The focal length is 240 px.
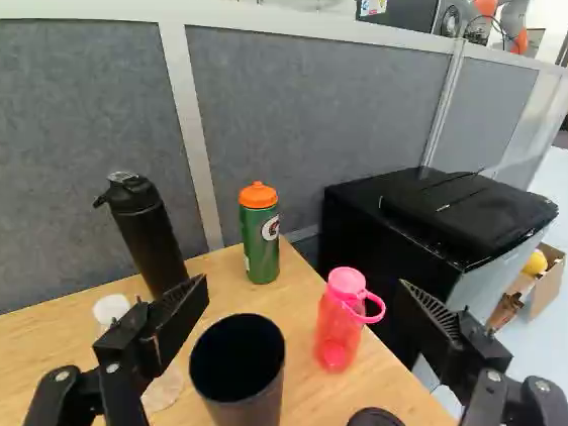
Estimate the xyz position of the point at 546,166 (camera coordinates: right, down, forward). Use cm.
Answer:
(369.0, -67.1, 311.0)

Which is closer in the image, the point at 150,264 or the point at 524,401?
the point at 524,401

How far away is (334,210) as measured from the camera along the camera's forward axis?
705 mm

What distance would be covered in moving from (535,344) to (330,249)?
1195mm

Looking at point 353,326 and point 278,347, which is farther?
point 353,326

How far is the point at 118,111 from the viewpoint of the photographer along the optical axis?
44.6 centimetres

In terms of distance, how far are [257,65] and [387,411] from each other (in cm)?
64.2

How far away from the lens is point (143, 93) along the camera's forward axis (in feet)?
1.477

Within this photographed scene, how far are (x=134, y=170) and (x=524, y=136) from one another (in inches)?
74.97

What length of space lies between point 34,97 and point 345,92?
60.6 cm

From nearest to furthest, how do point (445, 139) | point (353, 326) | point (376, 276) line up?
point (353, 326) → point (376, 276) → point (445, 139)

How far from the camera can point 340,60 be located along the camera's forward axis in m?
0.593

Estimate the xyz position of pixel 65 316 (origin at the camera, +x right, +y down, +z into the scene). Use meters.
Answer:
(-0.408, 0.194, 0.457)

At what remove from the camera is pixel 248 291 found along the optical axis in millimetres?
499

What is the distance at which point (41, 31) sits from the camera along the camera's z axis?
1.200 feet

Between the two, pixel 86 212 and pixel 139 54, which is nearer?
pixel 139 54

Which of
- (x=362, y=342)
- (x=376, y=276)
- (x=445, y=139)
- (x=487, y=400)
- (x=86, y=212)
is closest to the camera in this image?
(x=487, y=400)

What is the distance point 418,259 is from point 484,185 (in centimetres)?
30.6

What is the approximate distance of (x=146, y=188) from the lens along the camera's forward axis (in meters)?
0.379

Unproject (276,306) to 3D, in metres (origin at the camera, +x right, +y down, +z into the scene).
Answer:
(-0.015, 0.183, 0.461)

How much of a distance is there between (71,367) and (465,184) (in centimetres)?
75.8

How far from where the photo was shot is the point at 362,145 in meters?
0.740

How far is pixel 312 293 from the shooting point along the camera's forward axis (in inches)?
19.19
